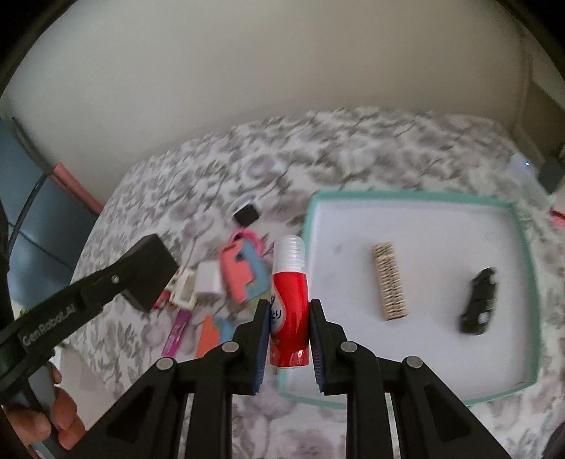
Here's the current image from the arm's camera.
What is the depth value of the surface at (327, 366)?
a: 1.4 centimetres b: 6.8 centimetres c: 4.0 centimetres d: 2.4 centimetres
b
From where the camera stands, is the surface at (143, 168) or the surface at (339, 185) closer?
a: the surface at (339, 185) b: the surface at (143, 168)
a
Depth to the surface at (435, 250), please.
a: 20.4 centimetres b: 39.9 centimetres
a
distance camera the surface at (444, 208)
a: 21.6 centimetres b: 44.8 centimetres
a
What's the range from the camera to the surface at (351, 252)?
a: 11.1 centimetres b: 5.2 centimetres c: 2.4 centimetres d: 23.8 centimetres
d
Compute the depth of the surface at (191, 117) in camera coordinates.
a: 51.4 centimetres b: 12.1 centimetres c: 25.0 centimetres d: 105.7 centimetres
a
What's the 3D distance the surface at (191, 117) to the surface at (435, 250)?
a: 14.2 centimetres b: 67.3 centimetres c: 30.9 centimetres d: 6.5 centimetres
b
What's the spatial distance between the surface at (339, 185) and the surface at (444, 208)?
a: 42.8 centimetres b: 21.2 centimetres c: 30.1 centimetres d: 14.9 centimetres
d
